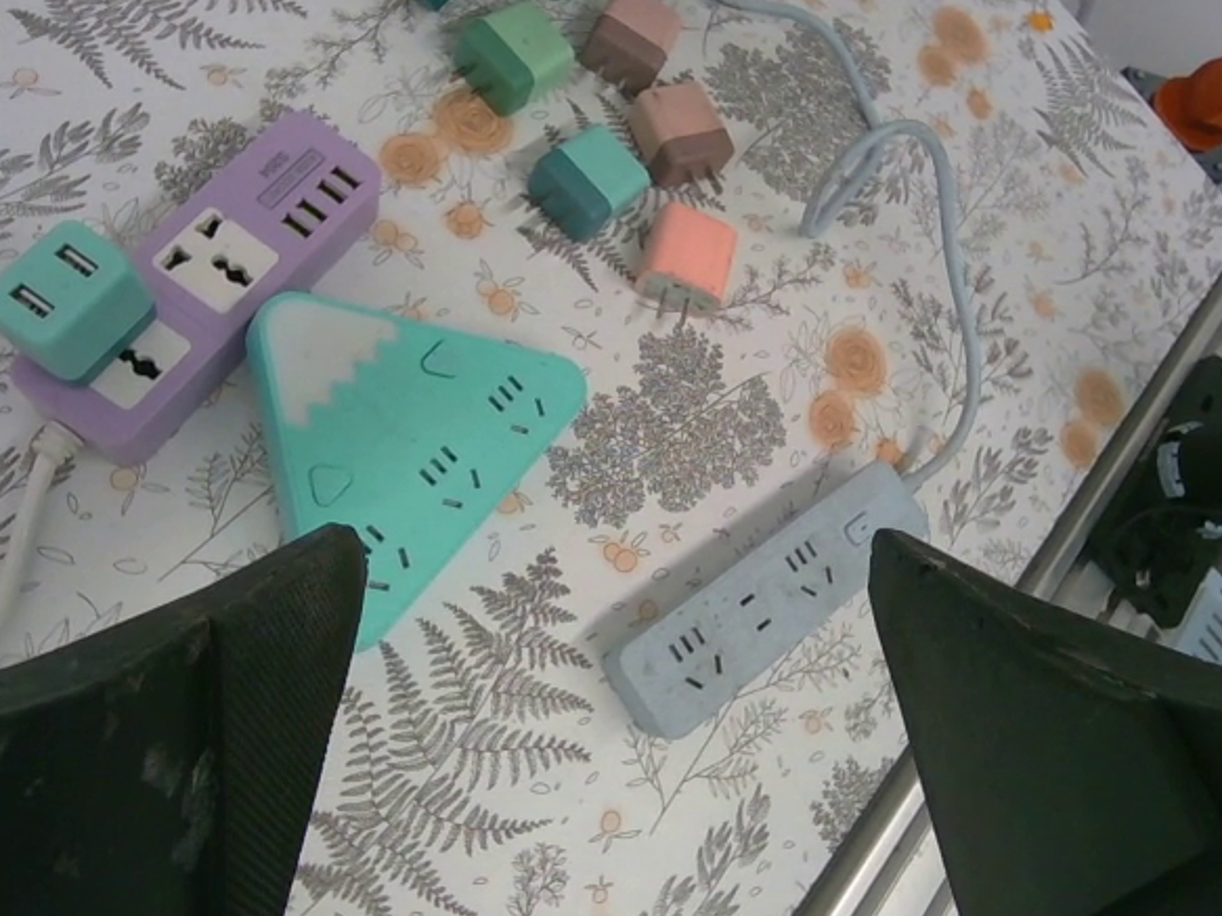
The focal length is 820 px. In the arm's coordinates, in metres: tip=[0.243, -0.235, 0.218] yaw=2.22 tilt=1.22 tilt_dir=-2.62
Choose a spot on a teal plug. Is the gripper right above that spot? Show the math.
Teal plug: at (66, 296)
Where the gripper would land: (450, 643)
Error right in the picture ≈ -0.137 m
Error up in the picture ≈ 0.092 m
Picture right, in the arm's axes = (cos(yaw), sin(yaw)) = (cos(2.22), sin(2.22)) = (-0.605, 0.797)
Picture up, in the arm's axes = (-sin(yaw), cos(yaw)) = (-0.797, -0.605)
Move = error right · picture right + error up · picture up = -0.137 · (-0.605, 0.797) + 0.092 · (-0.797, -0.605) = (0.010, -0.165) m
New position = tip + move = (0.243, -0.235) + (0.010, -0.165) = (0.253, -0.400) m
Length of the move = √(0.010² + (-0.165)²) = 0.165 m
Lined up (within 0.02 m)? 0.165 ≥ 0.02, so no
